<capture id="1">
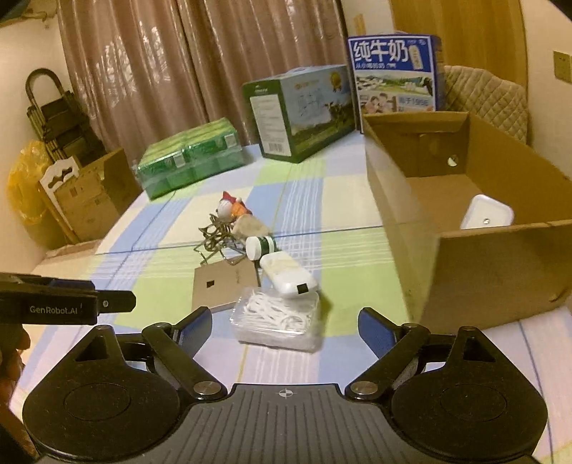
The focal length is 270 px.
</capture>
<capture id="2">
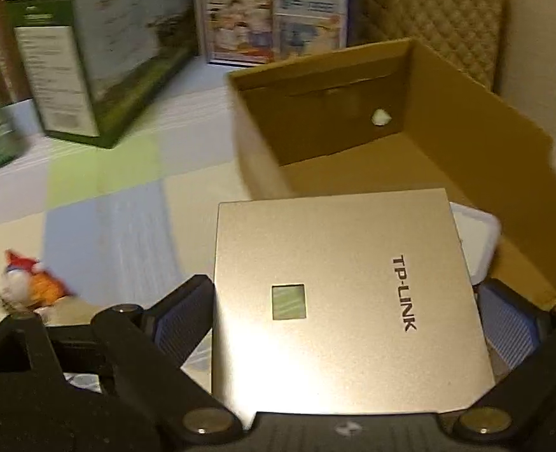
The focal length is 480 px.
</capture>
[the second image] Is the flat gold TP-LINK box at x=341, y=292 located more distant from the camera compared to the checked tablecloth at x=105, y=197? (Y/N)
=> N
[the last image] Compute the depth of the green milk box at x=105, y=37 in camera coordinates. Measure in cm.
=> 50.2
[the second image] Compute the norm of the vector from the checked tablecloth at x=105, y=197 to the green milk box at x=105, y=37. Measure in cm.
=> 18.6
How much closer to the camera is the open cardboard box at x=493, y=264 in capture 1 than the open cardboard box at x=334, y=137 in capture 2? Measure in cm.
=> 37.1
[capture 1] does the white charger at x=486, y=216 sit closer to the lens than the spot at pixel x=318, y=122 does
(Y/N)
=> Y
